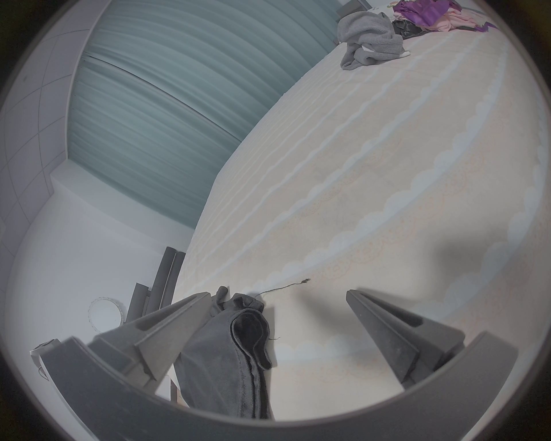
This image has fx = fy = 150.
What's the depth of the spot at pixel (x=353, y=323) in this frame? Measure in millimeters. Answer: Maybe 83 mm.
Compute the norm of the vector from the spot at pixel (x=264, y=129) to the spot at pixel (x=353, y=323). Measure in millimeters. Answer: Roughly 763 mm in a straight line.
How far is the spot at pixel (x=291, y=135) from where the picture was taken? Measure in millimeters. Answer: That's 319 mm.
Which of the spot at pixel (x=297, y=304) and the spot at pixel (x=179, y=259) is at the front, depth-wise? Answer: The spot at pixel (x=297, y=304) is closest.
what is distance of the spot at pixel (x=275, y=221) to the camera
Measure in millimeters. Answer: Its depth is about 211 mm.
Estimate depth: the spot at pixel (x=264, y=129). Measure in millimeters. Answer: The spot at pixel (x=264, y=129) sits about 642 mm away.
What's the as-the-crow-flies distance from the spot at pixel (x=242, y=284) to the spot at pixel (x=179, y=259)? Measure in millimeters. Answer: Around 2213 mm, point to point.
